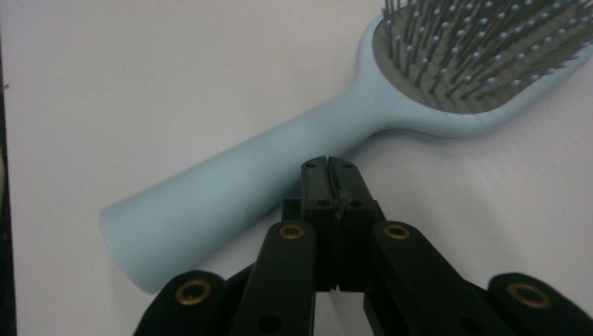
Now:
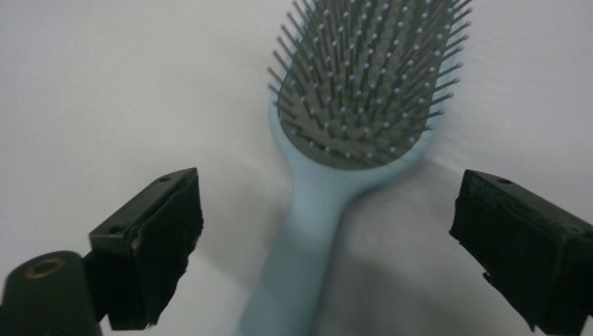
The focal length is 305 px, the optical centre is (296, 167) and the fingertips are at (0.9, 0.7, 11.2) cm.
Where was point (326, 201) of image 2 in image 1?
[373, 107]
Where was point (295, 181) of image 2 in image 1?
[355, 82]
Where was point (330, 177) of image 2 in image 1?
[388, 92]
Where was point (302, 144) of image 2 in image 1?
[382, 57]
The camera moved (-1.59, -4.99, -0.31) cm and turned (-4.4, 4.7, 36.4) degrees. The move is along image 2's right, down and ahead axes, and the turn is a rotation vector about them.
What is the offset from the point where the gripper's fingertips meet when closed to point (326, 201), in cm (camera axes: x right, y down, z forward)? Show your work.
In image 1: (373, 107)
Lens distortion: small
Corrected for the turn = (373, 107) rotated by (4.4, -4.7, -36.4) degrees = (292, 58)
Disparity in y = 58 − 201 = -143 px
Pixels from centre = 58 − 167 = -109 px
Depth = (focal length × move down − pixels from centre × move ahead) ÷ disparity = (305 × (-4.99) − (-109) × (-0.31)) ÷ (-143) = (-1521.95 − 33.79) ÷ (-143) = -1555.74 ÷ (-143) = 10.9 cm
Right of the camera = (x − centre x) × depth ÷ focal length = (326 − 296) × 10.9 ÷ 305 = 1.1 cm
Down from the camera = (y − centre y) × depth ÷ focal length = (201 − 167) × 10.9 ÷ 305 = 1.2 cm
From the fingertips = (right, down, depth) − fingertips = (1.1, 1.2, 10.9) − (0.9, 0.7, 11.2) = (0.2, 0.5, -0.3) cm
If I closed now, would that point be between the fingertips? yes
